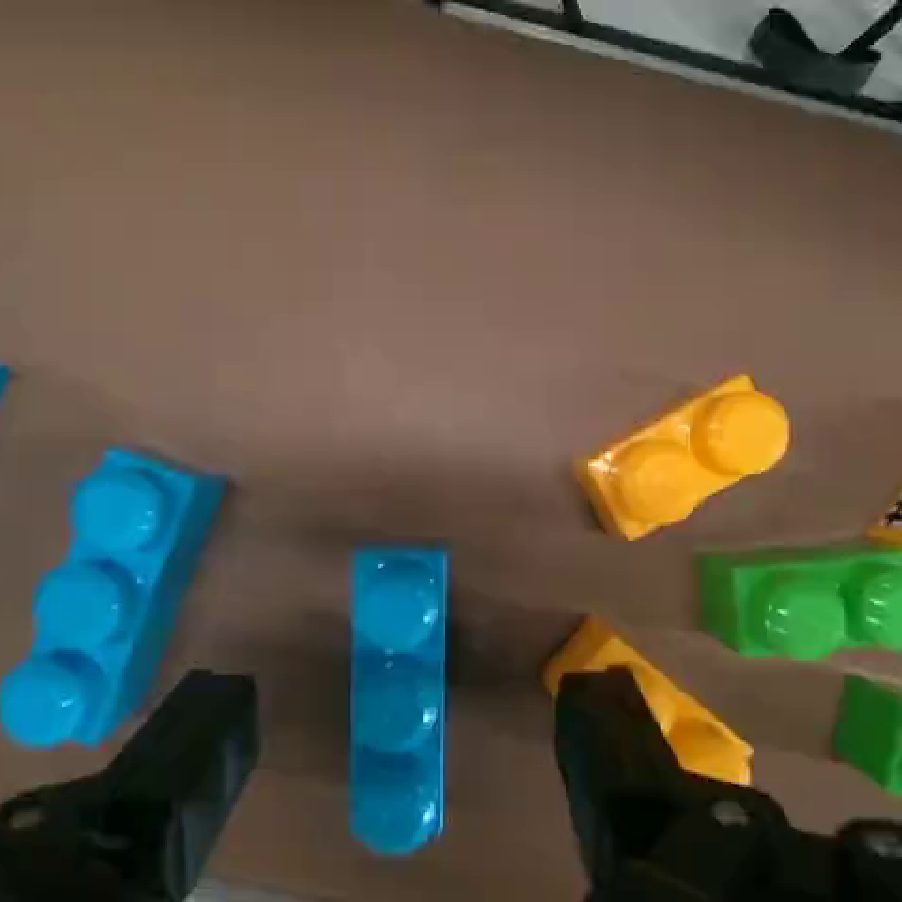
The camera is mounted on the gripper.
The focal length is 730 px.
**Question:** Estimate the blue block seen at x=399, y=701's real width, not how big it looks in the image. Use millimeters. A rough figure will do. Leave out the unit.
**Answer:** 29

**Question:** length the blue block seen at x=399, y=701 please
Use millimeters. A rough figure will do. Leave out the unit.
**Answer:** 91

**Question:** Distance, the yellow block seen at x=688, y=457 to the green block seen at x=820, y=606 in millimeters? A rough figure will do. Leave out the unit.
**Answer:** 62

